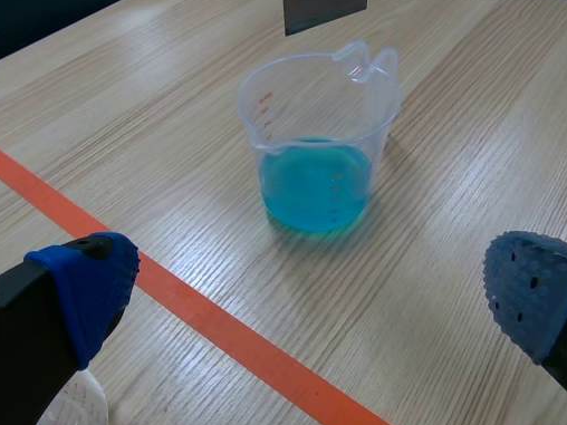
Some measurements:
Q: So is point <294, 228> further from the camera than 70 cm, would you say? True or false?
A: false
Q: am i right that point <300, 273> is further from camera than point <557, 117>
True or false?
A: false
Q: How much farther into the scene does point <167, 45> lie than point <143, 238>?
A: 17.8 cm
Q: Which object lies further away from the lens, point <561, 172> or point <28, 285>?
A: point <561, 172>
